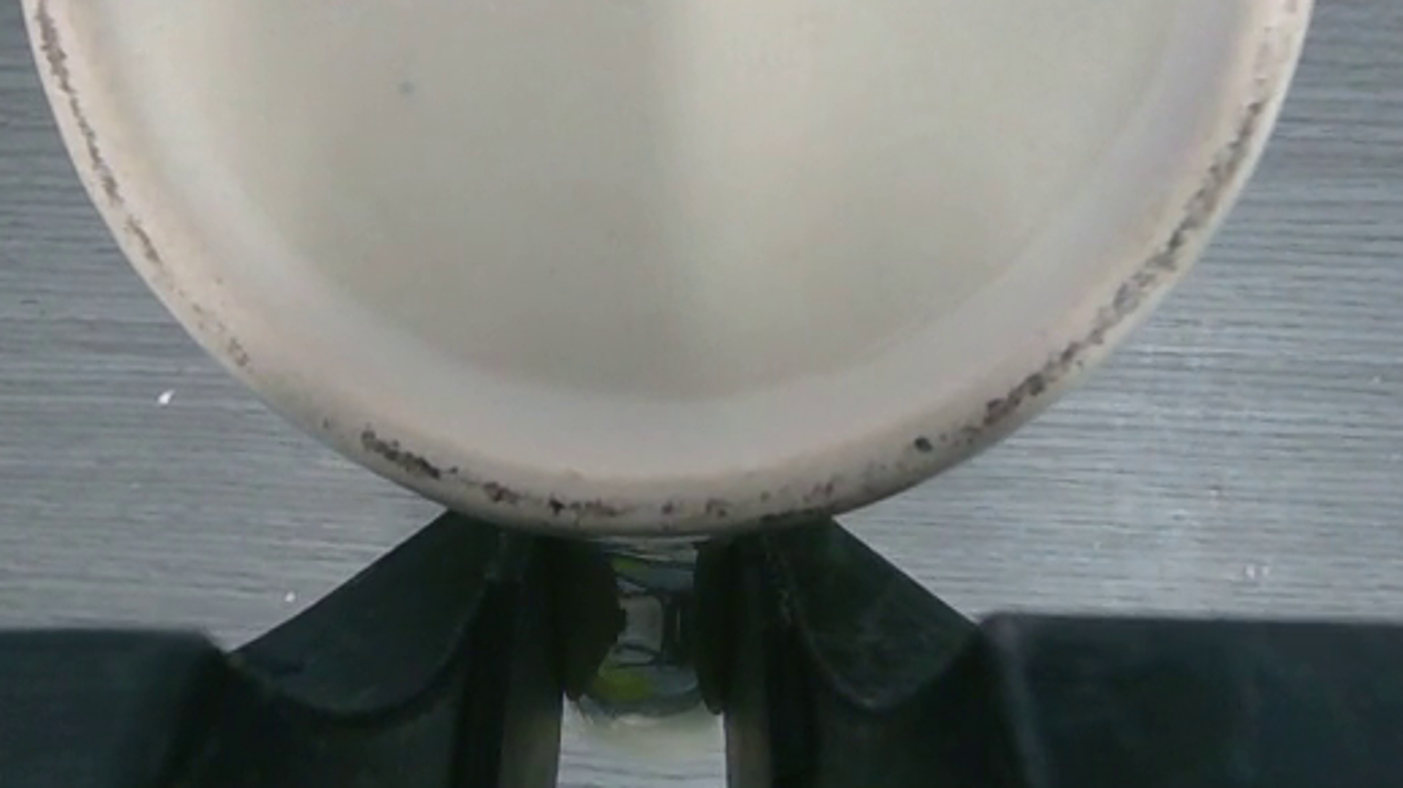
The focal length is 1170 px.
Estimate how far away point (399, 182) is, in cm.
9.6
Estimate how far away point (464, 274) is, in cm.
9.6
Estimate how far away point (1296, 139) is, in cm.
21.0
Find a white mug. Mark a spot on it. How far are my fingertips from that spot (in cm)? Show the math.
Where the fingertips would meet: at (638, 456), depth ≈ 14.9 cm
White mug: at (670, 17), depth ≈ 9.5 cm
Ahead = object depth - fingertip depth = 9.5 - 14.9 = -5.4 cm
Right of the fingertips ≈ 0.3 cm
Down from the fingertips ≈ -4.2 cm
Straight-line distance = √(ahead² + right² + down²) = √((-5.4)² + 0.3² + (-4.2)²) = 6.8 cm
